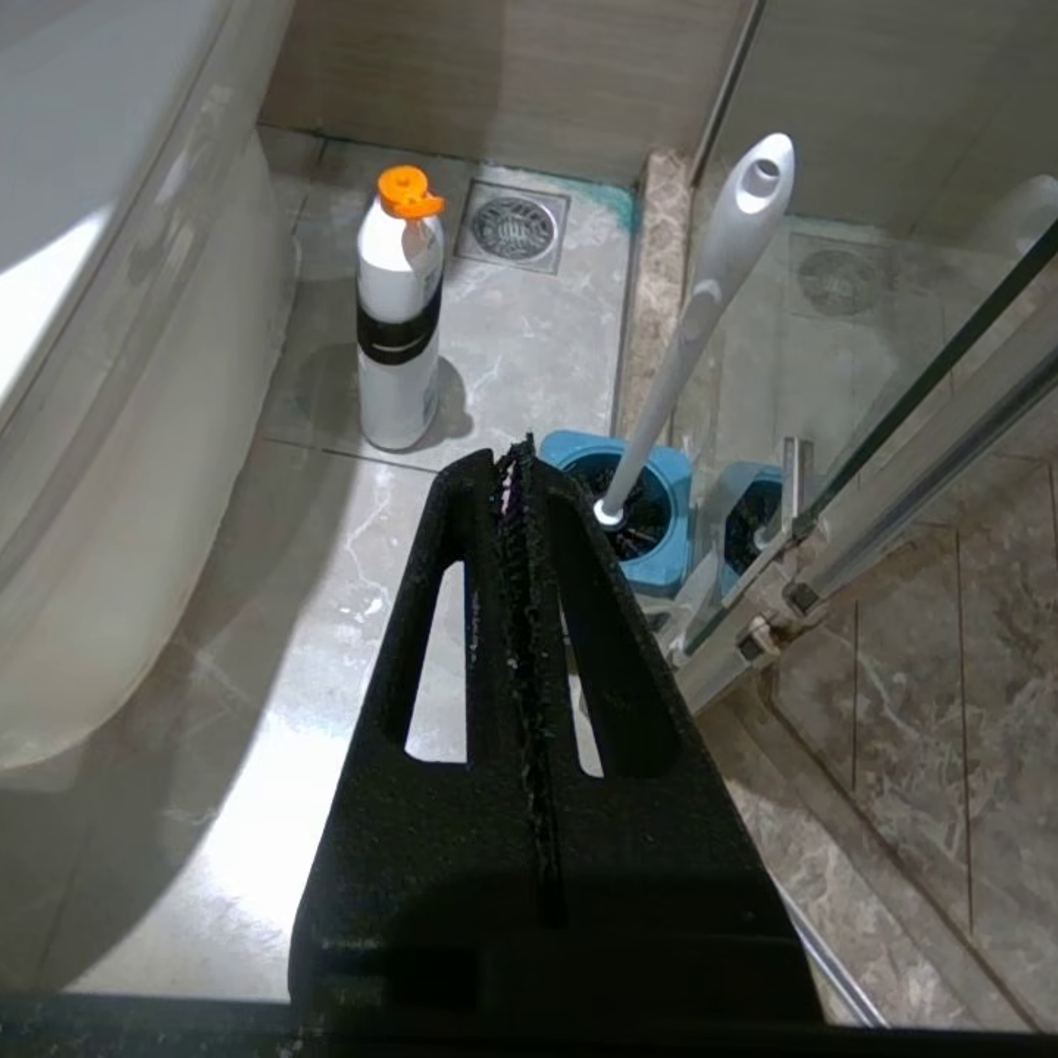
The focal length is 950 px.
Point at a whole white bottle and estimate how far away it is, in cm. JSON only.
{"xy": [400, 232], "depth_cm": 57.2}
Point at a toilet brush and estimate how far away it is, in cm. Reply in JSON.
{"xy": [635, 475], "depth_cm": 55.2}
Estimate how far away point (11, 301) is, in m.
0.352
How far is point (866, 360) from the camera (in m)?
0.377
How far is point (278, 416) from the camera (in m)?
0.793
